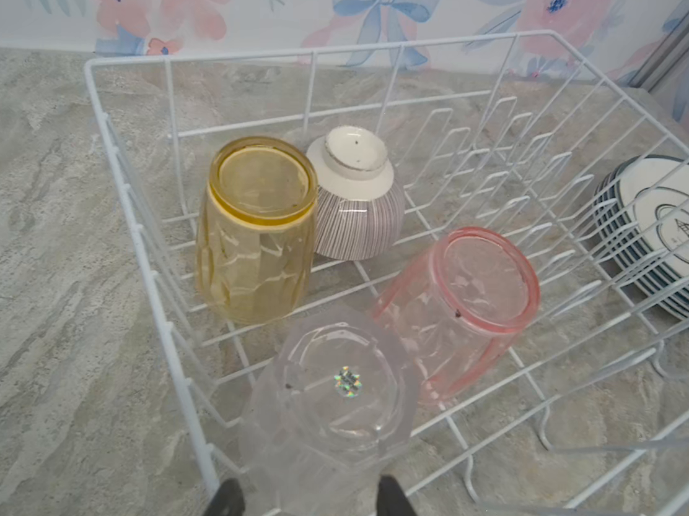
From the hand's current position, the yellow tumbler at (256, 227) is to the left.
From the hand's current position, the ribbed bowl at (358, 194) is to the right.
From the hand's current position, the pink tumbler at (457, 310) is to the right.
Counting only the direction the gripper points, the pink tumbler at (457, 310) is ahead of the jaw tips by twelve centimetres.
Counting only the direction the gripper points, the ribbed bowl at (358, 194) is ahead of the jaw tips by twenty-three centimetres.
